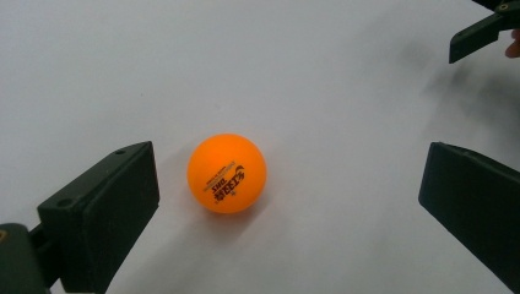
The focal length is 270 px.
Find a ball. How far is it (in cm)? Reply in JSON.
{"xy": [226, 174], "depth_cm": 11.7}
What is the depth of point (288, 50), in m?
0.231
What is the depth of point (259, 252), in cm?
13.8
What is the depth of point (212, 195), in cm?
11.9
